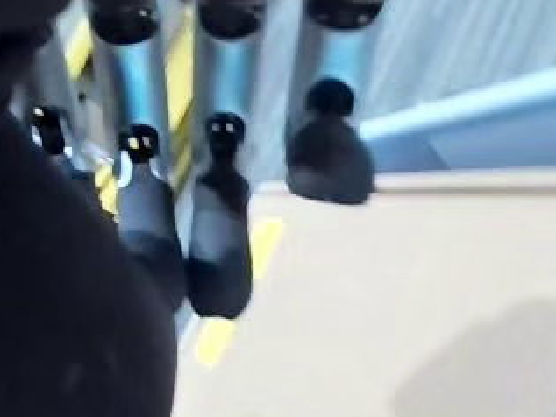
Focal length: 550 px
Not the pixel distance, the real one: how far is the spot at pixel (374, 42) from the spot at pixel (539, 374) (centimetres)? ~13.8 centimetres
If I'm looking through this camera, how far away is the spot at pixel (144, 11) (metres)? ~0.102 metres
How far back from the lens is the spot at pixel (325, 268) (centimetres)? ~30.8 centimetres
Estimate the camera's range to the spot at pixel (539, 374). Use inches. ~7.9 inches
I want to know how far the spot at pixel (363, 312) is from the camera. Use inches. ~10.6 inches
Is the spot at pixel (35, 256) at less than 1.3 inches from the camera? no
